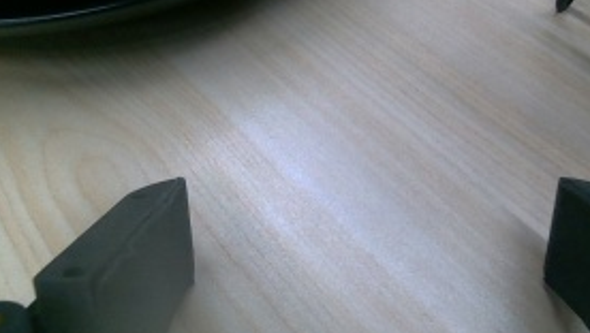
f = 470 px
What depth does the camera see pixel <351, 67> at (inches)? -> approx. 5.2 in
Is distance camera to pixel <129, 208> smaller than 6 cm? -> no
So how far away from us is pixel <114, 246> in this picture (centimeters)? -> approx. 6.7 cm
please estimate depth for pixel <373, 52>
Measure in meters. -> approx. 0.134 m
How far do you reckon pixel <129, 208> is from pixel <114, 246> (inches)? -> approx. 0.5 in
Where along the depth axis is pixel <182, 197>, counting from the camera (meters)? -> approx. 0.088 m
